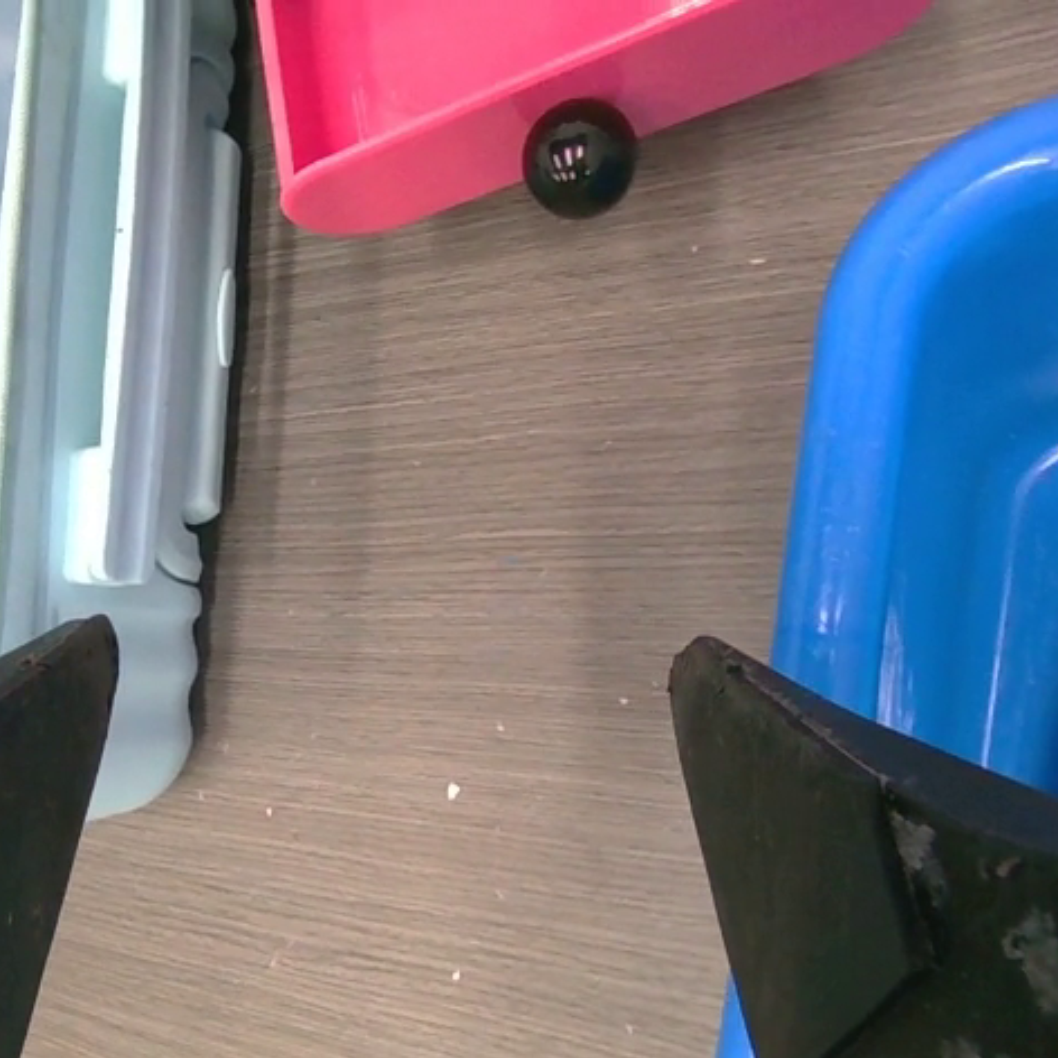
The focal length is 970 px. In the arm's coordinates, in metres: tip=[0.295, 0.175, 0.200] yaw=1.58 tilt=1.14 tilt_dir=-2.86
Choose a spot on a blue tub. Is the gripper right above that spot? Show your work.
Blue tub: at (911, 449)
Spot straight below the gripper: (695, 690)
Gap right in the picture ≈ 0.071 m
Gap up in the picture ≈ 0.042 m
Picture right, in the arm's axes = (cos(yaw), sin(yaw)) = (cos(1.58), sin(1.58)) = (-0.009, 1.000)
Picture up, in the arm's axes = (-sin(yaw), cos(yaw)) = (-1.000, -0.009)
Move = gap right × picture right + gap up × picture up = 0.071 × (-0.009, 1.000) + 0.042 × (-1.000, -0.009) = (-0.043, 0.071) m
New position = tip + move = (0.295, 0.175) + (-0.043, 0.071) = (0.252, 0.246) m
Length of the move = √((-0.043)² + 0.071²) = 0.083 m
Lined up (within 0.02 m)? 0.083 ≥ 0.02, so no
